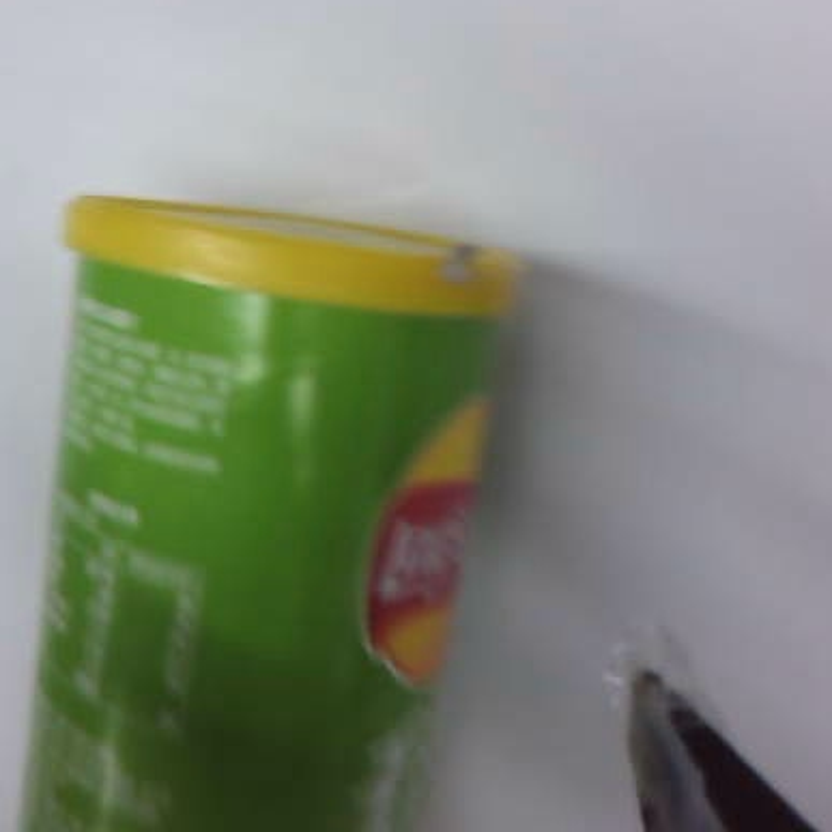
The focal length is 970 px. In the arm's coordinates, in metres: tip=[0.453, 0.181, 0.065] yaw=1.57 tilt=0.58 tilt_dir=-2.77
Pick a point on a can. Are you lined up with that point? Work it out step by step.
Can: at (252, 534)
Going straight down, the gripper lands at: (329, 600)
Offset right in the picture ≈ -0.009 m
Offset up in the picture ≈ 0.008 m
Picture right, in the arm's axes = (cos(yaw), sin(yaw)) = (cos(1.57), sin(1.57)) = (0.001, 1.000)
Picture up, in the arm's axes = (-sin(yaw), cos(yaw)) = (-1.000, 0.001)
Move = offset right × picture right + offset up × picture up = -0.009 × (0.001, 1.000) + 0.008 × (-1.000, 0.001) = (-0.008, -0.009) m
New position = tip + move = (0.453, 0.181) + (-0.008, -0.009) = (0.445, 0.172) m
Length of the move = √((-0.008)² + (-0.009)²) = 0.012 m
Lined up (within 0.02 m)? 0.012 < 0.02, so yes
